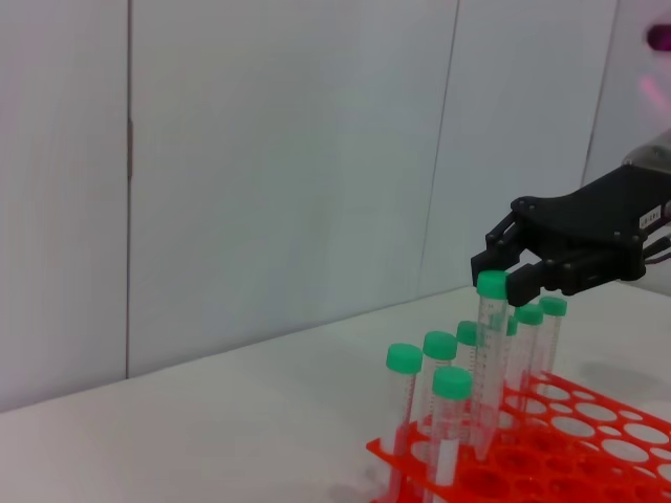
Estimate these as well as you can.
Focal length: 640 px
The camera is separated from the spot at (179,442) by 47.3 cm.
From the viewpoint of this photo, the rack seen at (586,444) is 43.0 cm away.
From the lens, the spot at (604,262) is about 38.9 cm away.
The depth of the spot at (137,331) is 56.8 cm.
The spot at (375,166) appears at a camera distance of 70.9 cm.
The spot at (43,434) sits 46.8 cm from the camera.
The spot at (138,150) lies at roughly 52.1 cm from the camera.
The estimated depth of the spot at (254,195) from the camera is 60.9 cm.
